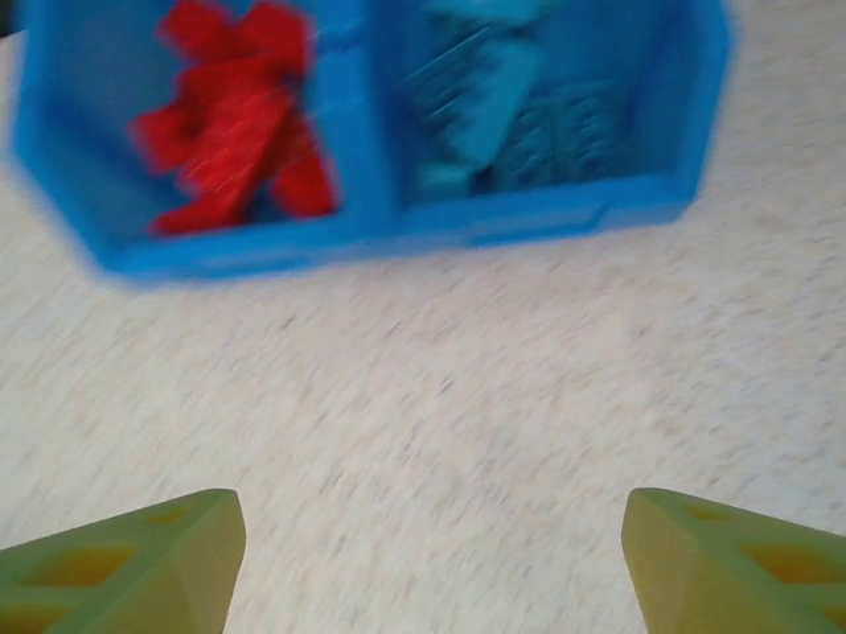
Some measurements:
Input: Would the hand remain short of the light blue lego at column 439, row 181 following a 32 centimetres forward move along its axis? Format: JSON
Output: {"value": false}
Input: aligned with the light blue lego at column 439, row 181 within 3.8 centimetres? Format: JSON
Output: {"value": true}
